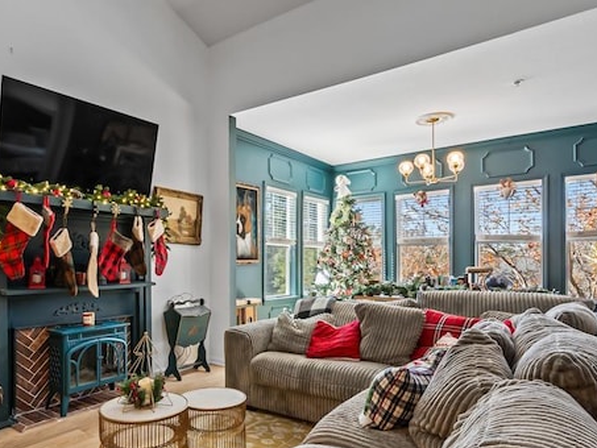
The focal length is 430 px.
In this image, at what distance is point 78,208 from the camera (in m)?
3.53

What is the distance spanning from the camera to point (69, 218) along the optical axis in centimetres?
361

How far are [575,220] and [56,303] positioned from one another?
18.4ft

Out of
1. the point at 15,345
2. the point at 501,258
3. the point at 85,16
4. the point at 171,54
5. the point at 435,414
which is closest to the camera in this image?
the point at 435,414

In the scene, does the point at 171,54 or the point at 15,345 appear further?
the point at 171,54

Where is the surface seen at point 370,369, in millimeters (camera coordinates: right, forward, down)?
(468, 2683, 939)

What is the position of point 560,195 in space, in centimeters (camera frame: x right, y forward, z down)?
(323, 522, -34)

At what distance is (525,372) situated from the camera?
1219 mm

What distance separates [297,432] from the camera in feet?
9.04

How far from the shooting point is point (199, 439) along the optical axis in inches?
101

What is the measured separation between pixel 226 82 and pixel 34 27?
70.4 inches

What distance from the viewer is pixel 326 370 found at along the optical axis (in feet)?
9.10

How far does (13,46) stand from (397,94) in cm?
324

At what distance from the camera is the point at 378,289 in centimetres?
439

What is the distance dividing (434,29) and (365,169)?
3497 mm

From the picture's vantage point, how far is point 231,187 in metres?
4.73

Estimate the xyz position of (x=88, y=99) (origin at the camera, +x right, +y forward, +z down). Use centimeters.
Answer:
(-185, 393, -109)

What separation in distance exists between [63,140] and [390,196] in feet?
14.9

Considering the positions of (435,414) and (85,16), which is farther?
(85,16)

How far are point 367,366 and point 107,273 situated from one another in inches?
92.2

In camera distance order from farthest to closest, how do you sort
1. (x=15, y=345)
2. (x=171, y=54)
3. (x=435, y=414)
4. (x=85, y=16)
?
(x=171, y=54)
(x=85, y=16)
(x=15, y=345)
(x=435, y=414)

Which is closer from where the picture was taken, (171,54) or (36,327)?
(36,327)

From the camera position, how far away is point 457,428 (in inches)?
45.3
